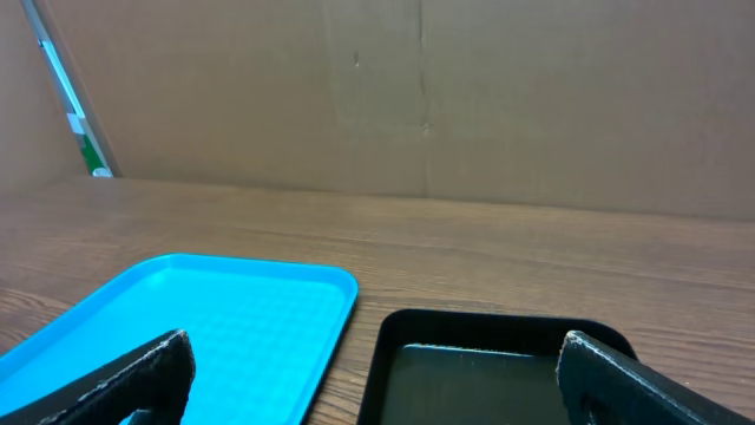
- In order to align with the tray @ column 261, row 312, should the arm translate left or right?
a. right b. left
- b
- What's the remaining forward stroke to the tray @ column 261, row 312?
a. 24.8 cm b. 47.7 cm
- a
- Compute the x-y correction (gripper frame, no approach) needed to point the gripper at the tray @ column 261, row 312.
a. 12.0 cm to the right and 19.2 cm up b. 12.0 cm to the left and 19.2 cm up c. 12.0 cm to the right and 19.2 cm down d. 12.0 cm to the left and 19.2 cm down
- d
